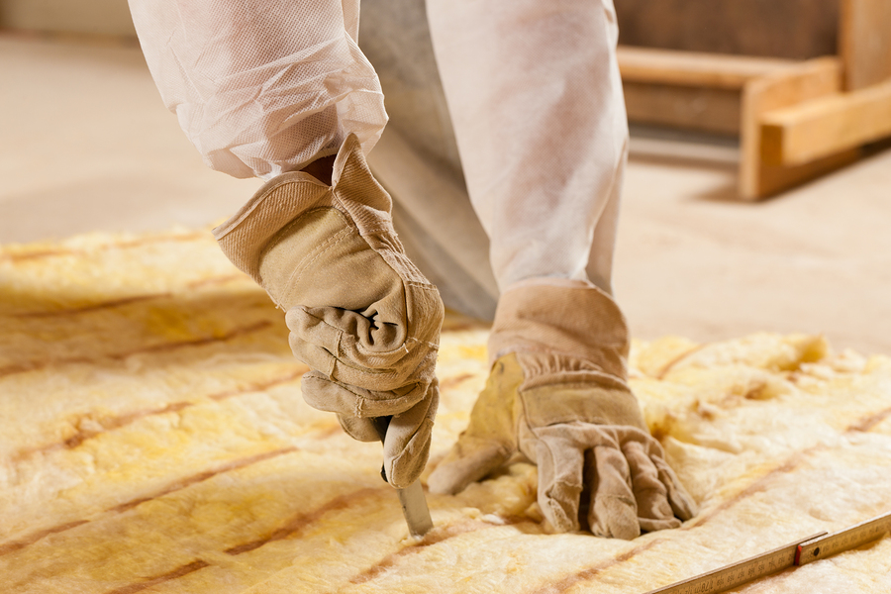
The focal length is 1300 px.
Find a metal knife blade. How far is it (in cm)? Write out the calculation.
Location: (408, 493)
Endpoints: (376, 417), (425, 534)
Size in pixels = √((425 − 376)² + (534 − 417)²) = 127 px
Actual size ≈ 8.8 cm
Distance = focal length × actual size ÷ size in pixels = 1300 × 8.8 ÷ 127 = 90.1 cm
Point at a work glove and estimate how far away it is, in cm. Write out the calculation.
Location: (347, 301)
Endpoints: (288, 173), (422, 467)
Size in pixels = √((422 − 288)² + (467 − 173)²) = 323 px
Actual size ≈ 20.0 cm
Distance = focal length × actual size ÷ size in pixels = 1300 × 20.0 ÷ 323 = 80.5 cm
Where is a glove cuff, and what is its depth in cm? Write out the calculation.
Location: (296, 203)
Endpoints: (227, 254), (373, 177)
Size in pixels = √((373 − 227)² + (254 − 177)²) = 165 px
Actual size ≈ 10.2 cm
Distance = focal length × actual size ÷ size in pixels = 1300 × 10.2 ÷ 165 = 80.4 cm
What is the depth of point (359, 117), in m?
0.83
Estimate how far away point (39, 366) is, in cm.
117.6
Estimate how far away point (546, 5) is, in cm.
105.3
